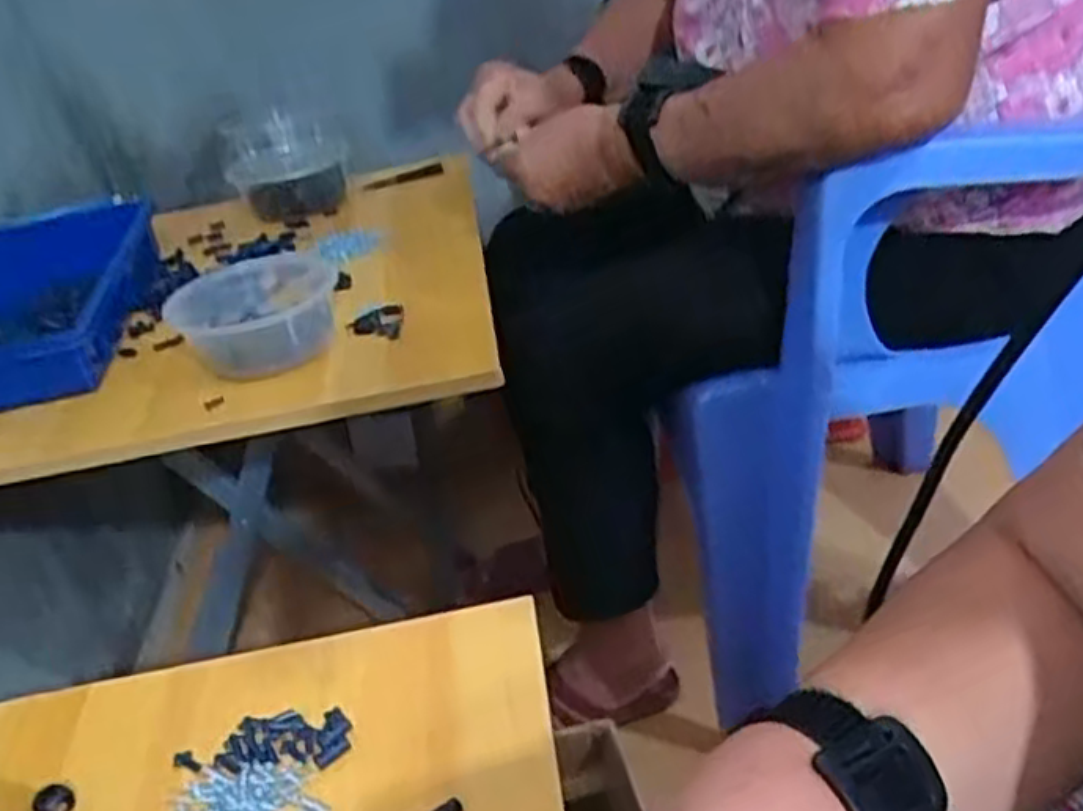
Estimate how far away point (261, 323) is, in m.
0.81
